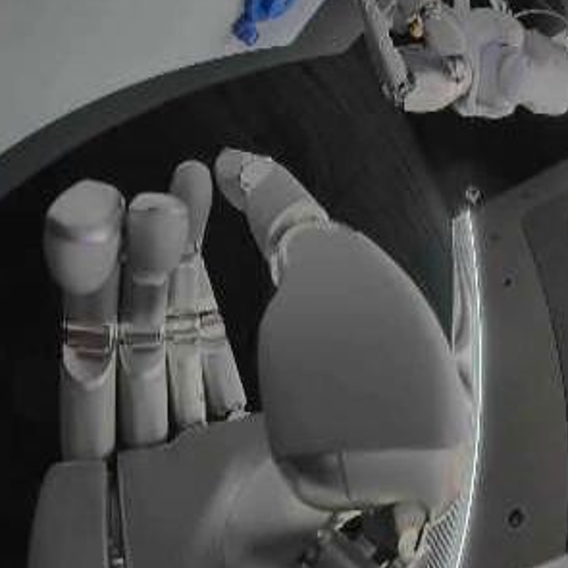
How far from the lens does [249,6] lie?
0.169m

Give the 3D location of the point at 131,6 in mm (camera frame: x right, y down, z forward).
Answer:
(-83, -128, 96)

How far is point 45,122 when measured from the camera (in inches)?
4.08

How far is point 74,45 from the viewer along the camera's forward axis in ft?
0.277

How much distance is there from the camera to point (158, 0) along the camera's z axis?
10.8 cm

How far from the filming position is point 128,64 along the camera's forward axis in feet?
0.433

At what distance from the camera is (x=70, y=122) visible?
5.39 inches

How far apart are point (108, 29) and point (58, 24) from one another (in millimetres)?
35

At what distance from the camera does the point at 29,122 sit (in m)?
0.093

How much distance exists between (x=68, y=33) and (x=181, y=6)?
0.082 meters

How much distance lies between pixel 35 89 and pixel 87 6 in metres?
0.047

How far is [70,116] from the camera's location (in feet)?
0.439

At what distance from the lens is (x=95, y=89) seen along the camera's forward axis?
12.4cm

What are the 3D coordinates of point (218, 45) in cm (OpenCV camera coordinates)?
(-5.8, -18.3, 20.0)

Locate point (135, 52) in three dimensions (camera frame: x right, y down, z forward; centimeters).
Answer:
(-9.8, -12.8, 13.0)
